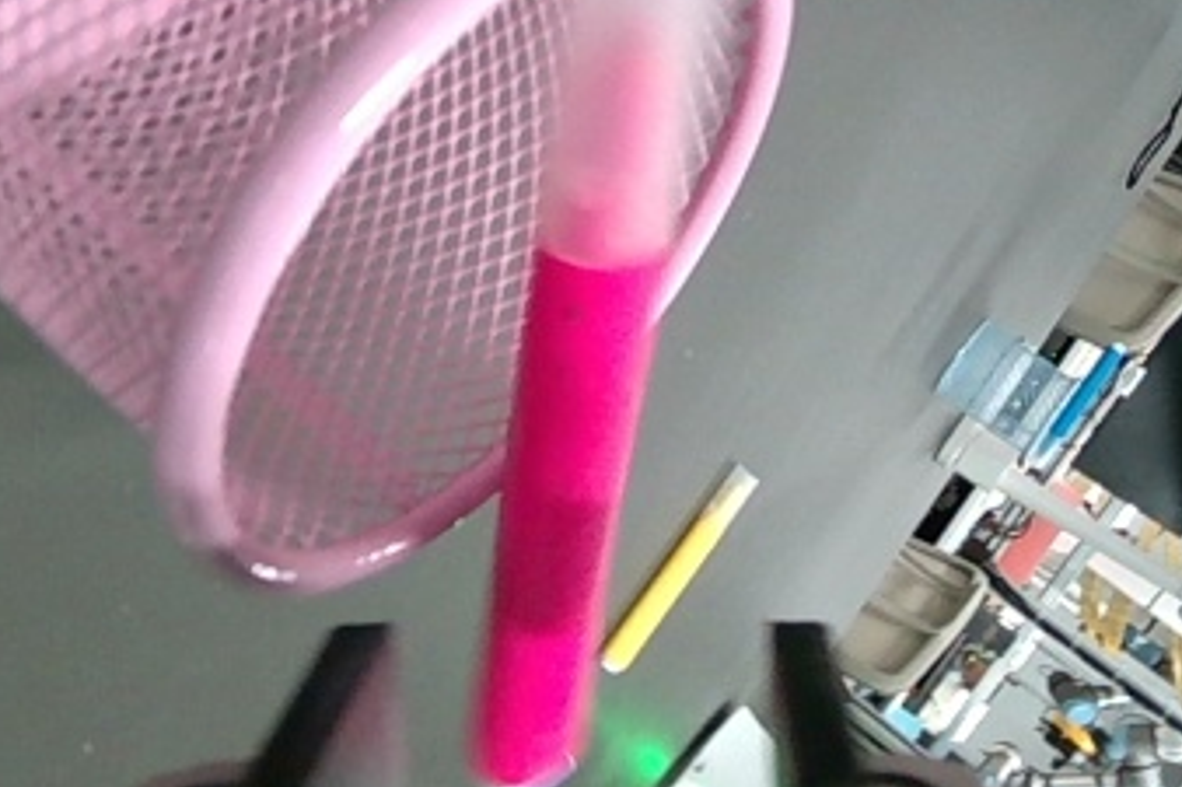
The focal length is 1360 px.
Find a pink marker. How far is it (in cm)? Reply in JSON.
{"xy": [610, 201], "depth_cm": 14.9}
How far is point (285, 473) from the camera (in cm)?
15.9
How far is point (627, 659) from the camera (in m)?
0.74
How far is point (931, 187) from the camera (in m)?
0.72
